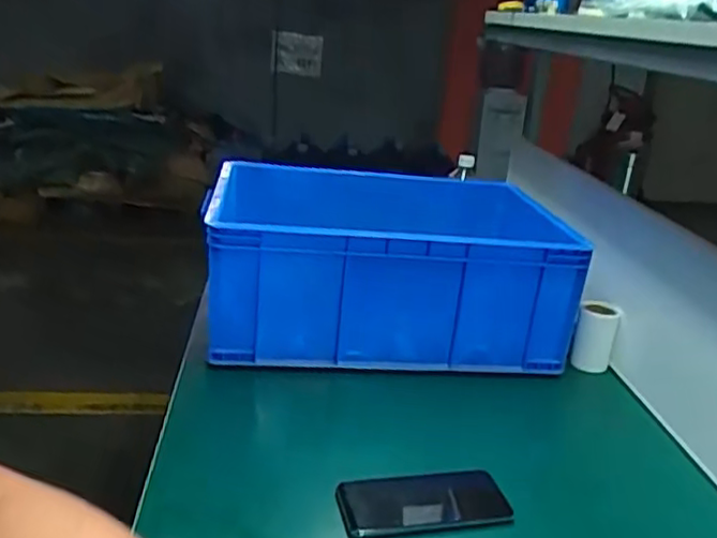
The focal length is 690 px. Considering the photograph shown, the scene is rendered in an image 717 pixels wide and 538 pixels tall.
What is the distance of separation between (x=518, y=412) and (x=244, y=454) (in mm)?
326

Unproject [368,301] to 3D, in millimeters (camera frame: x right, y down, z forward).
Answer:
(12, 40, 851)

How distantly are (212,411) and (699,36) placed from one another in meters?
0.648

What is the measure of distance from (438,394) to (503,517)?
24.2 centimetres

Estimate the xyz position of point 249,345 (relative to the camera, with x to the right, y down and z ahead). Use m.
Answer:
(-0.132, 0.093, 0.847)

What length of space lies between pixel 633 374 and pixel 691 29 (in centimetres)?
49.1

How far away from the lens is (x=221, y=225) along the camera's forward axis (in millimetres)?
782

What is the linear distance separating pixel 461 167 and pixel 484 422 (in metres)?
0.674

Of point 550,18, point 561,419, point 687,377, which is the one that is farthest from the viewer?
point 550,18

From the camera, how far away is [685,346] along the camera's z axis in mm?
905

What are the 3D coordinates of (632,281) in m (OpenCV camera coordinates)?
(0.404, 0.018, 1.008)

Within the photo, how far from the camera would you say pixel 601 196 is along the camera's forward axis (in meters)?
1.166

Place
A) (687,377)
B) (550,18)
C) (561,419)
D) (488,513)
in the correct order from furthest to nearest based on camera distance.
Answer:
(550,18)
(687,377)
(561,419)
(488,513)

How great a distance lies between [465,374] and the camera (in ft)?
2.929

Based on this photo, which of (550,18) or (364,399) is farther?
(550,18)

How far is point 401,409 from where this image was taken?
830mm

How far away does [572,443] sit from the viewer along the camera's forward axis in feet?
2.560

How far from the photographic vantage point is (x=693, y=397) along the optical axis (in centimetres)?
93.1

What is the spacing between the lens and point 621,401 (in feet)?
2.835

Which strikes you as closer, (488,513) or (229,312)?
(488,513)

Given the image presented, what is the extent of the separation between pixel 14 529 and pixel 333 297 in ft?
1.737

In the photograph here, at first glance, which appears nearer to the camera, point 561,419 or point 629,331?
point 561,419

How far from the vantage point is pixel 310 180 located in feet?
3.690
